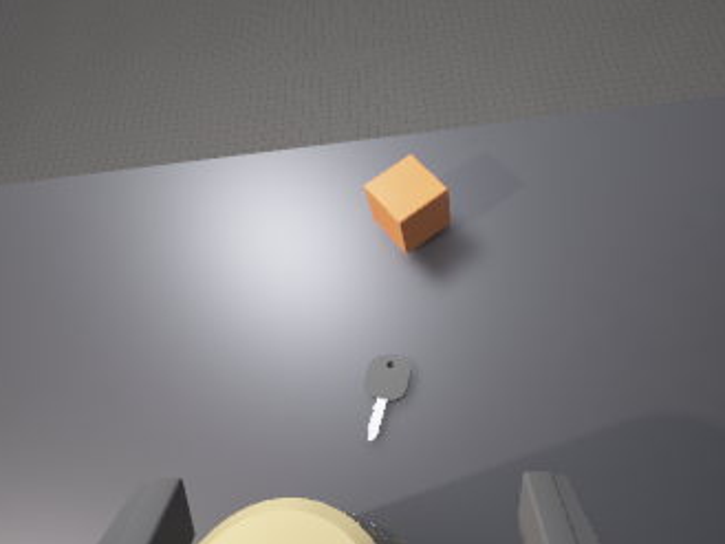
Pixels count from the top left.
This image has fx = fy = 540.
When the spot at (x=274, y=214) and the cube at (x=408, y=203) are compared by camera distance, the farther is the spot at (x=274, y=214).
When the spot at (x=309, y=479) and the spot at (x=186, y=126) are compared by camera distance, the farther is the spot at (x=186, y=126).
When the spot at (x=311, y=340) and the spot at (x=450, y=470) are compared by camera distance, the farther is the spot at (x=311, y=340).
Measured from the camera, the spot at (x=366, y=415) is 0.29 metres away.
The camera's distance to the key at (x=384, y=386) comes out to 0.30 metres.
